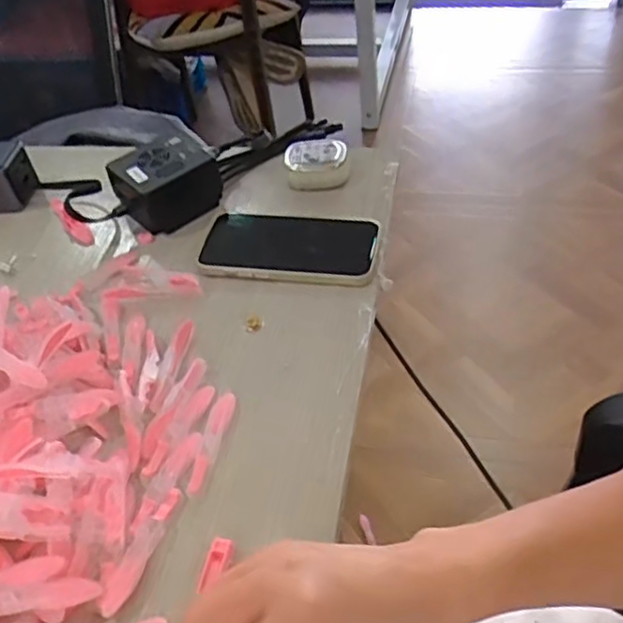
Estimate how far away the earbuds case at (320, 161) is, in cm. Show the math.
Opposite edges: (283, 163), (350, 163)
True span: about 6.2 cm
Span in pixels = 350 - 283 = 67 px
Focal length: about 660 px
Depth = focal length * true span / span in pixels = 660 * 6.2 / 67 = 61.1 cm
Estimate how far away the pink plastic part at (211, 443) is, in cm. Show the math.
Opposite edges: (229, 392), (188, 495)
True span: about 7.3 cm
Span in pixels = sqrt((229 - 188)^2 + (495 - 392)^2) = 111 px
Depth = focal length * true span / span in pixels = 660 * 7.3 / 111 = 43.4 cm
